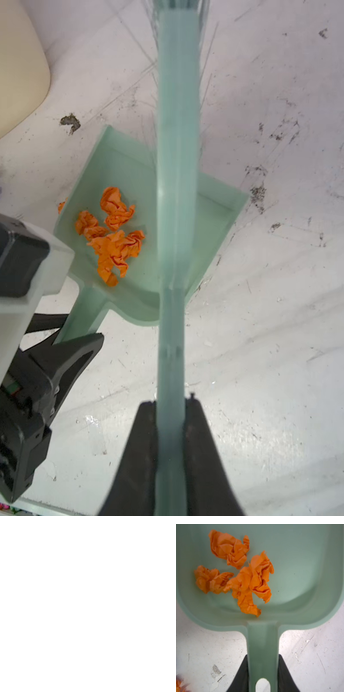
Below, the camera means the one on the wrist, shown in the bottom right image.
hand move to the green dustpan seen at x=299, y=567:
Right by 1.5 in, up by 3.0 in, forward by 1.8 in
